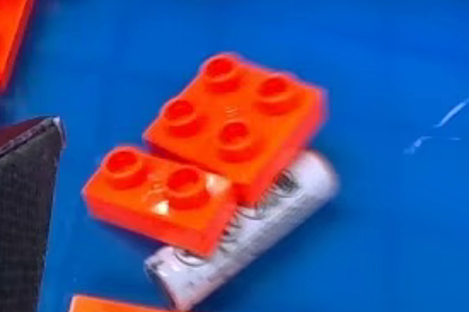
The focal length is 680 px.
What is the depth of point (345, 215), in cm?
17.0
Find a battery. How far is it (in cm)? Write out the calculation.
Position in the image: (243, 229)
Opposite edges: (163, 287), (333, 171)
Size in pixels = √((333 - 163)² + (287 - 171)²) = 206 px
Real size ≈ 5.0 cm
Distance = focal length · real size / size in pixels = 680 · 5.0 / 206 = 16.5 cm
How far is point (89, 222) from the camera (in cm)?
16.0
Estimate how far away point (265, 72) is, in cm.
17.1
